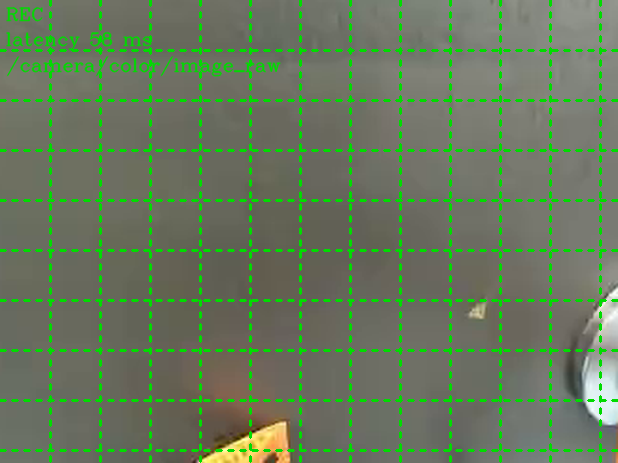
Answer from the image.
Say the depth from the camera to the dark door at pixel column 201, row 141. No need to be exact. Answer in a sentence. I'd estimate 14 centimeters.
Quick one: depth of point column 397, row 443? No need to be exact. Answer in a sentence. That's 18 centimeters.
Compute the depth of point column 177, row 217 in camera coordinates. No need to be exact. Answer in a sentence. I'd say 15 centimeters.
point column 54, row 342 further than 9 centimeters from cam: Yes.
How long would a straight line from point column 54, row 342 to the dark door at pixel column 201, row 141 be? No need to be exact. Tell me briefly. Somewhere around 7 centimeters.
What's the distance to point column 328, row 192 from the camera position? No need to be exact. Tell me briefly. Approximately 15 centimeters.
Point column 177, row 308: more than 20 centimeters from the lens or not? No.
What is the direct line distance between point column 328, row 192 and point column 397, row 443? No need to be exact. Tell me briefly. Approximately 11 centimeters.
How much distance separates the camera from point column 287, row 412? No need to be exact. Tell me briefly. Approximately 17 centimeters.
